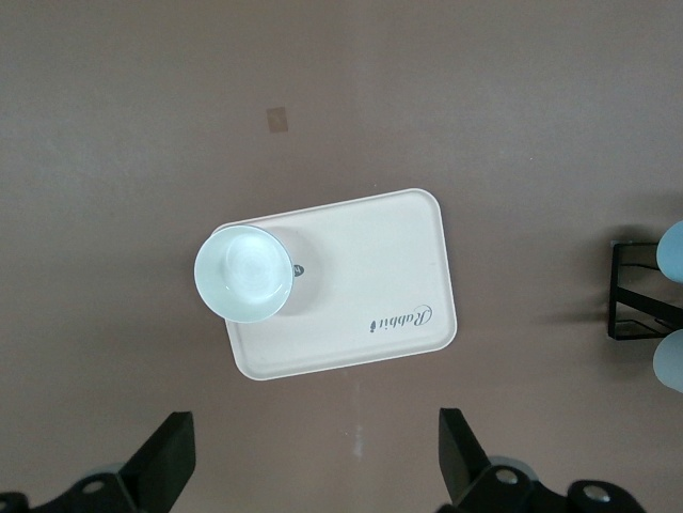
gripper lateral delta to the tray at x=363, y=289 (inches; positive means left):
-1.3
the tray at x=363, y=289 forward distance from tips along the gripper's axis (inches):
15.3
